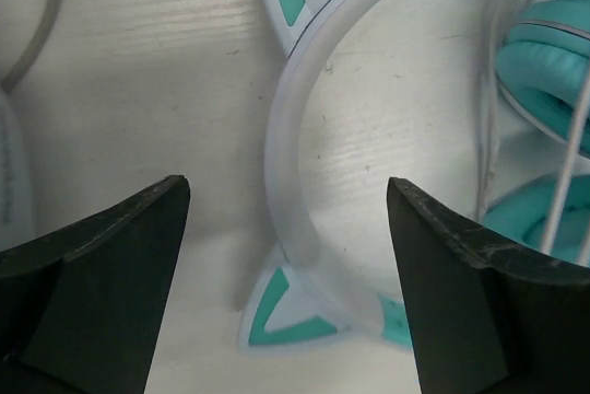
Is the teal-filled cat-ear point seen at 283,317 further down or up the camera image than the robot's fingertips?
down

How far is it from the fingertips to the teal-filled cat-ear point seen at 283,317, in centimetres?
6.2 centimetres

